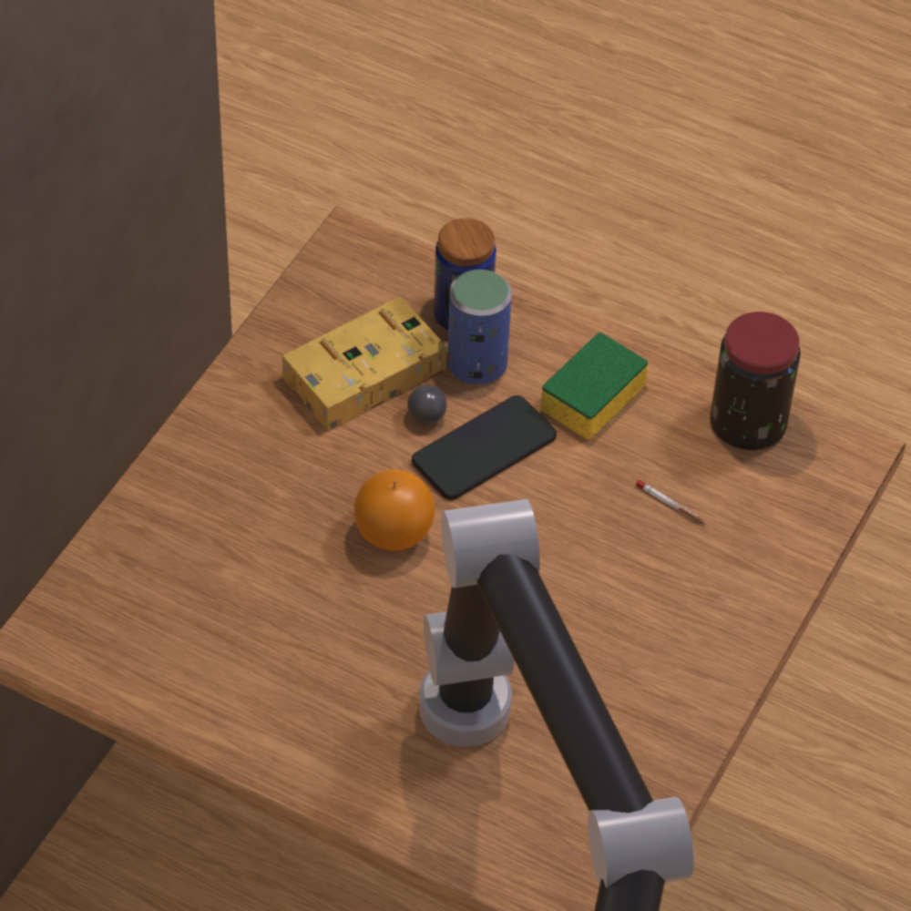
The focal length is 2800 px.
Depth-wise, of the jar @ (755, 381) and point (631, 841), the nearer is point (631, 841).
The camera sees the box @ (363, 363) at a depth of 10 ft.
Out of point (15, 135) and point (460, 17), the one further from the camera is point (460, 17).
Along the camera's viewing axis, the phone @ (484, 447) is 10 ft out.
